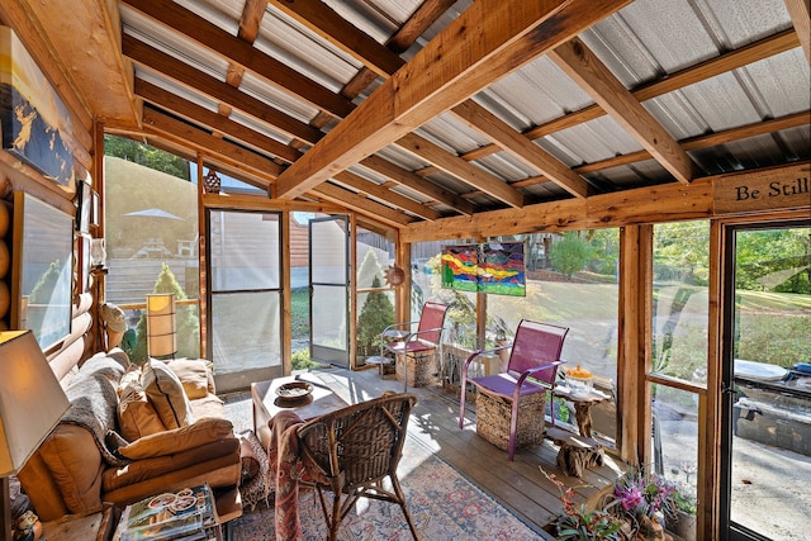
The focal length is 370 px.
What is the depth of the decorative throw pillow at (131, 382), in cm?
257.9
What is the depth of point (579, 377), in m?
3.273
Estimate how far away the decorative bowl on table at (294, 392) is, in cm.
295.7
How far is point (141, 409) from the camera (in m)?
2.053
